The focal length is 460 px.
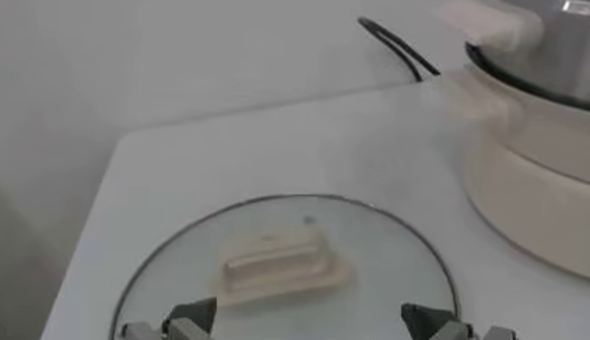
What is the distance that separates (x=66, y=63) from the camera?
0.583m

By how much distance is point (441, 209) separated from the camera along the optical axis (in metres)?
0.440

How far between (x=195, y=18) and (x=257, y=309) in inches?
15.34

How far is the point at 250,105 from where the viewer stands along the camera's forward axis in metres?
0.653

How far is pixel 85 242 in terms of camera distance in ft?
1.471

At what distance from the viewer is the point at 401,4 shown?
620 millimetres

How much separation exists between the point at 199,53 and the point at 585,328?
50.9cm

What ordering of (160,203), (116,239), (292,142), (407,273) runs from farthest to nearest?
(292,142)
(160,203)
(116,239)
(407,273)

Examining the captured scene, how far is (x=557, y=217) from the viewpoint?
0.341 meters

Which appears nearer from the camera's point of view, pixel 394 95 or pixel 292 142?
pixel 292 142

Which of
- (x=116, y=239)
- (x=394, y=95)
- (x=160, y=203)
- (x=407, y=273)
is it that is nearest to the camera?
(x=407, y=273)

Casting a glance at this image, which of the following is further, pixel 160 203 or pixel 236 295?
pixel 160 203

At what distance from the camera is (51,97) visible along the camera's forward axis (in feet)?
1.965

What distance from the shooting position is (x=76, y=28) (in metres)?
0.567

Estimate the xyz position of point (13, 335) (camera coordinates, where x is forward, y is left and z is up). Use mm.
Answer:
(779, 500, -291)

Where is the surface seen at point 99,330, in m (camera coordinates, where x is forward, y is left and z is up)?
(0.349, 0.154, -0.126)

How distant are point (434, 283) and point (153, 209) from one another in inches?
11.48

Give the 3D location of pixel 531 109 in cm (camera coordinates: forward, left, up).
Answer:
(32.1, -16.1, 4.0)

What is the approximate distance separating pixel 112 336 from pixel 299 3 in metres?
0.447

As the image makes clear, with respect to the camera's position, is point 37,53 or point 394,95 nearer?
point 37,53

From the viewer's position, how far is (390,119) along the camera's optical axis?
1.953 ft

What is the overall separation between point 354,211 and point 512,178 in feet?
0.468

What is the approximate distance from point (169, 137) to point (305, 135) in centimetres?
18.2
